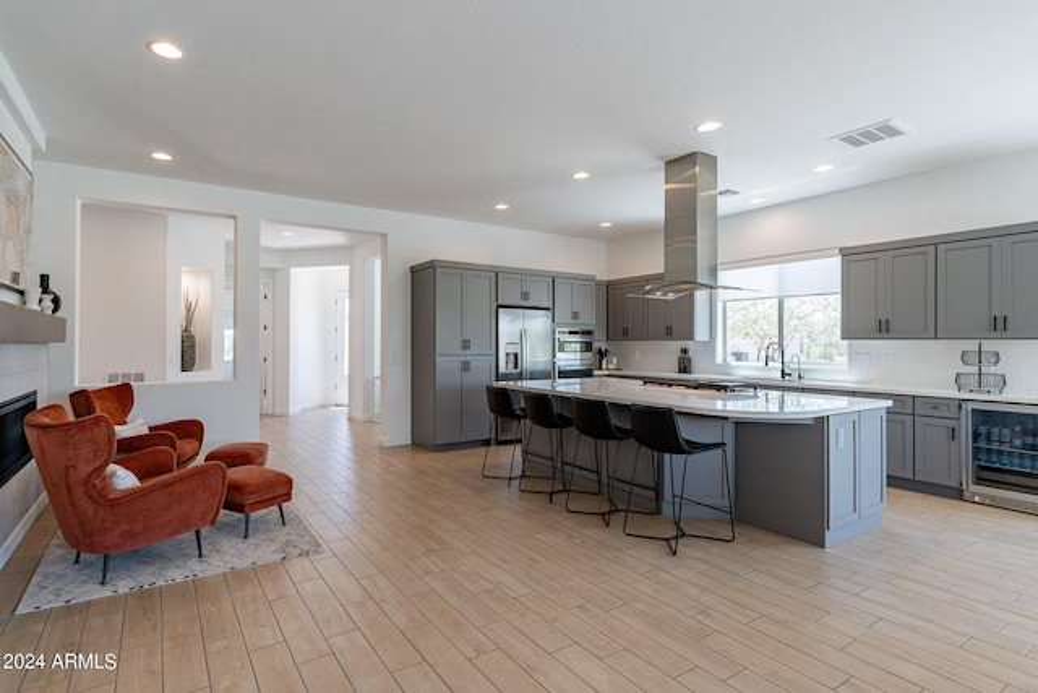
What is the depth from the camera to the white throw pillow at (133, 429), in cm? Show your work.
Edges: (115, 433), (147, 426)
True size parallel to the image plane: about 27.3 cm
Apparent size = sqrt((147 - 115)^2 + (433 - 426)^2) = 33 px
Focal length: about 540 px
Distance from the camera = focal length * true size / apparent size = 540 * 27.3 / 33 = 446.7 cm
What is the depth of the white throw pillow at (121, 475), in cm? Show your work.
Edges: (107, 477), (137, 477)
True size parallel to the image plane: about 17.8 cm
Apparent size = 137 - 107 = 30 px
Distance from the camera = focal length * true size / apparent size = 540 * 17.8 / 30 = 320.4 cm
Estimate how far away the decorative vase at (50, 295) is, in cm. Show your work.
Edges: (49, 274), (48, 313)
True size parallel to the image plane: about 32.0 cm
Apparent size = sqrt((49 - 48)^2 + (313 - 274)^2) = 39 px
Distance from the camera = focal length * true size / apparent size = 540 * 32.0 / 39 = 443.1 cm
